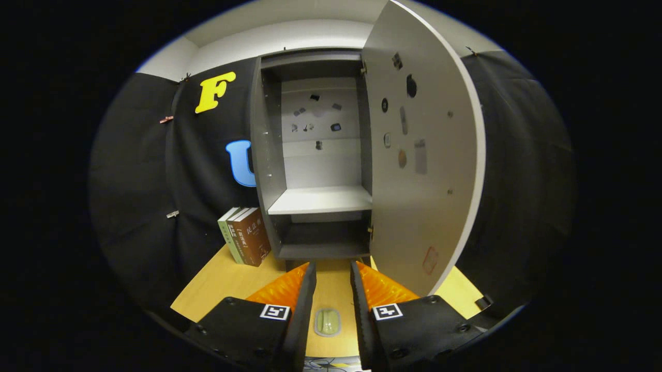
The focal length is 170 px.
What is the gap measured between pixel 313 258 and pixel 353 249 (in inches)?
5.70

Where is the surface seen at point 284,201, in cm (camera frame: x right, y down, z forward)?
(-18.3, 3.5, 58.8)

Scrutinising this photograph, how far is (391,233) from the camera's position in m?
0.36

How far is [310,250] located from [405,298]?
545 mm

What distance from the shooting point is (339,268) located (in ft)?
2.05

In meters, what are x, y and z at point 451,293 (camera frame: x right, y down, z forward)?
(0.425, 0.423, 0.397)

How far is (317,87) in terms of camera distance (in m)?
0.64

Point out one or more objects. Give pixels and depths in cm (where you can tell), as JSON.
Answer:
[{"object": "cabinet", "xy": [315, 155], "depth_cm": 73.5}, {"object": "table", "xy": [222, 284], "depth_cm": 48.3}, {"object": "small packet", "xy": [327, 321]}]

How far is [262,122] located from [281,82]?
1.211ft

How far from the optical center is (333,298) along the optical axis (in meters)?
0.47

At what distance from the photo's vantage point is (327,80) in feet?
2.05

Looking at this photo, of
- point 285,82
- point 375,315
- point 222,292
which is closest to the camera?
point 375,315

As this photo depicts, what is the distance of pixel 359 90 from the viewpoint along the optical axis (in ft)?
1.99

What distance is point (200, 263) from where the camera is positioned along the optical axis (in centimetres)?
79.9

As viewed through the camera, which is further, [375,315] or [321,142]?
[321,142]

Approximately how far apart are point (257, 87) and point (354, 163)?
53.9 cm

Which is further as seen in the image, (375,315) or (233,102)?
(233,102)

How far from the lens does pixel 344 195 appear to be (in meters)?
0.63
